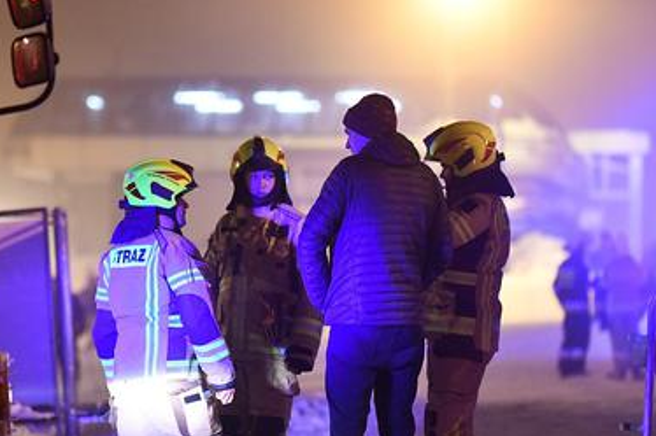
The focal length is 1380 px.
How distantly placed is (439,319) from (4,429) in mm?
2262

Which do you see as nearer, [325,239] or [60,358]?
[325,239]

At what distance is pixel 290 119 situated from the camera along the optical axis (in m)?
54.5

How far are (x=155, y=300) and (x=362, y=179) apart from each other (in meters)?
1.11

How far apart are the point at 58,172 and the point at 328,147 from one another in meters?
11.4

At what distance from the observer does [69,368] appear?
37.1 ft

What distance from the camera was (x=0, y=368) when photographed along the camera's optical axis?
5466 millimetres

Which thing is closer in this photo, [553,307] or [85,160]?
[553,307]

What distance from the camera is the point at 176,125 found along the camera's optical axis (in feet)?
181

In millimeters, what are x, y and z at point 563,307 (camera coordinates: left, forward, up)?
(-3113, 18577, -1186)

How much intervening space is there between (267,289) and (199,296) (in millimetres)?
806

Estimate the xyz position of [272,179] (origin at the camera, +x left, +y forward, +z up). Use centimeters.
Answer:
(28, 692, 19)

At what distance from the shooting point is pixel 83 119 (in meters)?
56.3

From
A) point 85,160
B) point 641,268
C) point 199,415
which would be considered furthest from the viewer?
point 85,160

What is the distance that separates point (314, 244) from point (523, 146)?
159 feet

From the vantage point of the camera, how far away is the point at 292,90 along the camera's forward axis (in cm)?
5570

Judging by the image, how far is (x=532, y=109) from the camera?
183 feet

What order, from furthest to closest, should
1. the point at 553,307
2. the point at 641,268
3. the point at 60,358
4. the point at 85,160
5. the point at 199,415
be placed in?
the point at 85,160
the point at 553,307
the point at 641,268
the point at 60,358
the point at 199,415

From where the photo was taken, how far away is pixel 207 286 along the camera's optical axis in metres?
6.16

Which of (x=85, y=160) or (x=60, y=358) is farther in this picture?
(x=85, y=160)

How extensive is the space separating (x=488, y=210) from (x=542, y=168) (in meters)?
47.4

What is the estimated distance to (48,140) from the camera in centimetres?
5633

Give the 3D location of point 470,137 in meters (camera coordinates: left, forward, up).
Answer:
(-0.70, 6.90, 0.40)
